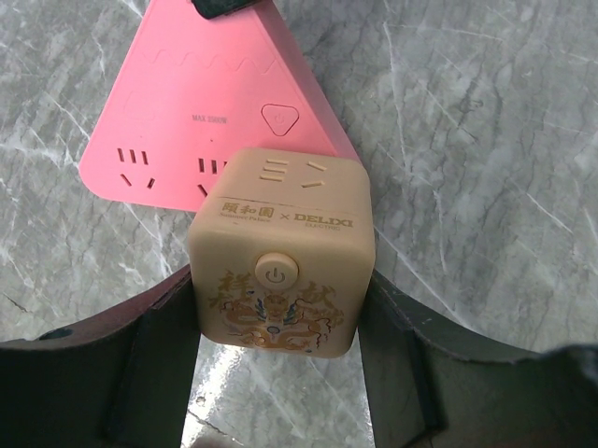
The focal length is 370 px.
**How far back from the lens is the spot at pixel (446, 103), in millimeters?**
~210 millimeters

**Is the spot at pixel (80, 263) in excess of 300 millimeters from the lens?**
no

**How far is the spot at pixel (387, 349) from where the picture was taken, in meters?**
~0.099 meters

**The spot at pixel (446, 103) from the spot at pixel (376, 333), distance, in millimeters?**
~156 millimeters

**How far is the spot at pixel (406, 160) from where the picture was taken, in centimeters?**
~20.9 centimeters

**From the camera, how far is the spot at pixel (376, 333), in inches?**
~4.4 inches

